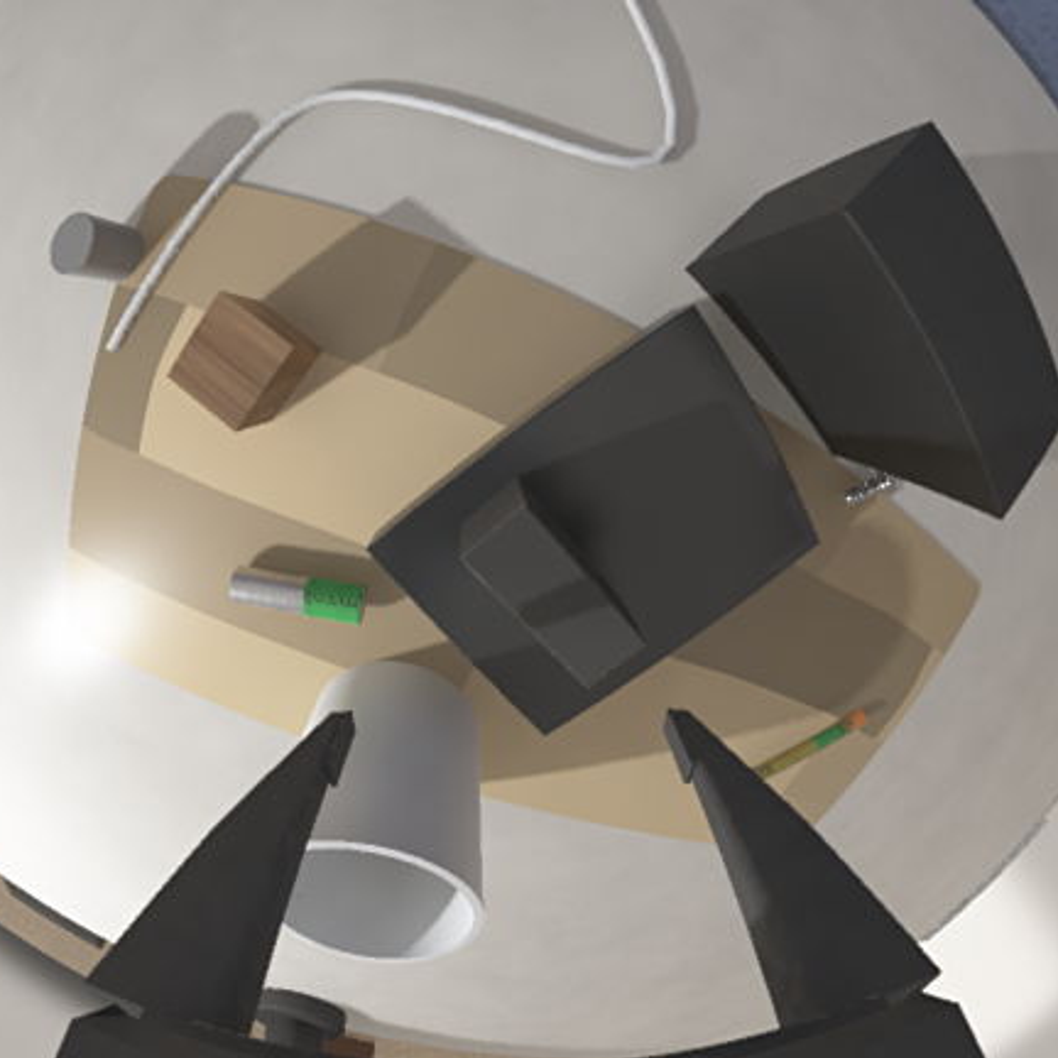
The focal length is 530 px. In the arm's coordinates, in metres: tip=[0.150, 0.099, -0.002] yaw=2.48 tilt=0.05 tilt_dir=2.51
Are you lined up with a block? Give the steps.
Block: pixel (549, 584)
Going straight down, the gripper lands at: (500, 618)
Gap right in the picture ≈ 0.012 m
Gap up in the picture ≈ 0.026 m
Picture right, in the arm's axes = (cos(yaw), sin(yaw)) = (cos(2.48), sin(2.48)) = (-0.789, 0.614)
Picture up, in the arm's axes = (-sin(yaw), cos(yaw)) = (-0.614, -0.789)
Move = gap right × picture right + gap up × picture up = 0.012 × (-0.789, 0.614) + 0.026 × (-0.614, -0.789) = (-0.025, -0.013) m
New position = tip + move = (0.150, 0.099) + (-0.025, -0.013) = (0.125, 0.086) m
Distance to move = √((-0.025)² + (-0.013)²) = 0.028 m
Lined up (within 0.02 m)? 0.028 ≥ 0.02, so no
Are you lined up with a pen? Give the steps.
Pen: pixel (811, 745)
Going straight down, the gripper lands at: (500, 618)
Gap right in the picture ≈ 0.158 m
Gap up in the picture ≈ -0.086 m
Picture right, in the arm's axes = (cos(yaw), sin(yaw)) = (cos(2.48), sin(2.48)) = (-0.789, 0.614)
Picture up, in the arm's axes = (-sin(yaw), cos(yaw)) = (-0.614, -0.789)
Move = gap right × picture right + gap up × picture up = 0.158 × (-0.789, 0.614) + (-0.086) × (-0.614, -0.789) = (-0.072, 0.165) m
New position = tip + move = (0.150, 0.099) + (-0.072, 0.165) = (0.078, 0.264) m
Distance to move = √((-0.072)² + 0.165²) = 0.180 m
Lined up (within 0.02 m)? 0.180 ≥ 0.02, so no
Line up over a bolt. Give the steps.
Bolt: pixel (873, 486)
Going straight down, the gripper lands at: (500, 618)
Gap right in the picture ≈ 0.149 m
Gap up in the picture ≈ 0.048 m
Picture right, in the arm's axes = (cos(yaw), sin(yaw)) = (cos(2.48), sin(2.48)) = (-0.789, 0.614)
Picture up, in the arm's axes = (-sin(yaw), cos(yaw)) = (-0.614, -0.789)
Move = gap right × picture right + gap up × picture up = 0.149 × (-0.789, 0.614) + 0.048 × (-0.614, -0.789) = (-0.147, 0.054) m
New position = tip + move = (0.150, 0.099) + (-0.147, 0.054) = (0.003, 0.153) m
Distance to move = √((-0.147)² + 0.054²) = 0.157 m
Lined up before the move (within 0.02 m)? 0.157 ≥ 0.02, so no
